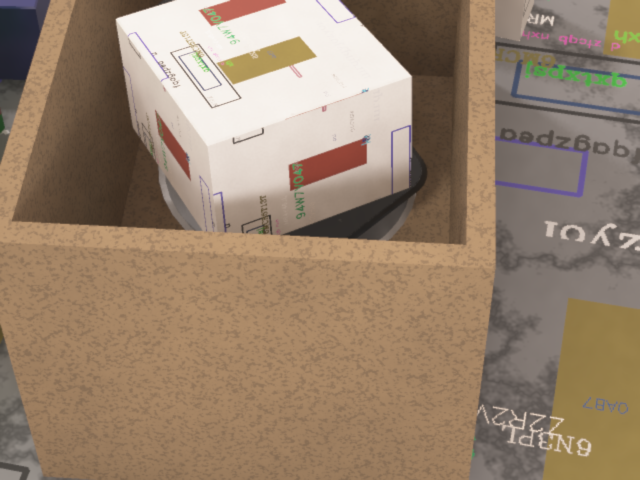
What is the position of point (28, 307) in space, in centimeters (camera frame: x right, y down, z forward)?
(-11.9, 2.7, 59.8)

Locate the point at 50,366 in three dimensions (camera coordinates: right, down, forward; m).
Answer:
(-0.115, 0.054, 0.628)

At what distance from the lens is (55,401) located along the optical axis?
0.648m

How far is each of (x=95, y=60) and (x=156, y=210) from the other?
0.118 metres

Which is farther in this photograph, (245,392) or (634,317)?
(634,317)

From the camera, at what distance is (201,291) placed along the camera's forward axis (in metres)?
0.581

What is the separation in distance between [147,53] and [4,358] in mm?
203

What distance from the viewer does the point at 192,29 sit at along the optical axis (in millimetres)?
635

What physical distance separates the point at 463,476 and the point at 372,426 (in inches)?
2.18

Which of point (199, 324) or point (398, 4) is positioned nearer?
point (199, 324)

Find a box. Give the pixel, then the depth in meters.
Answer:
(267, 109), 0.591 meters

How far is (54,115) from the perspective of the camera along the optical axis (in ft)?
2.084

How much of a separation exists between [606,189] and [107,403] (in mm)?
320

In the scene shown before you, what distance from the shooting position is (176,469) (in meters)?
0.682

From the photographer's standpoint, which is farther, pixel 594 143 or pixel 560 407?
pixel 594 143

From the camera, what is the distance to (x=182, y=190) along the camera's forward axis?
639mm

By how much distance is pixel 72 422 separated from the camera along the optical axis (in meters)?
0.659

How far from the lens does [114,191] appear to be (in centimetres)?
77.4
